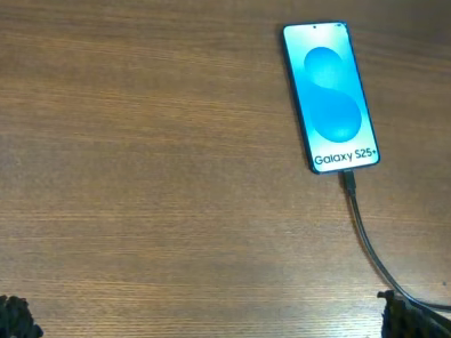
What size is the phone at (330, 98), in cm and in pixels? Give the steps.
Real span ≈ 15.6 cm
Endpoints: (312, 23), (347, 168)
Span in pixels = sqrt((347 - 312)^2 + (168 - 23)^2) = 149 px
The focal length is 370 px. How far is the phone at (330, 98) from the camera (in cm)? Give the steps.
Distance = focal length * real span / span in pixels = 370 * 15.6 / 149 = 38.7 cm
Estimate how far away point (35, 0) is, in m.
0.340
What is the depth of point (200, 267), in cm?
32.8
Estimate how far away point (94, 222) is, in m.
0.317
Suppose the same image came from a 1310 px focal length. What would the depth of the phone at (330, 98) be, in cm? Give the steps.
Distance = focal length * real span / span in pixels = 1310 * 15.6 / 149 = 137.2 cm
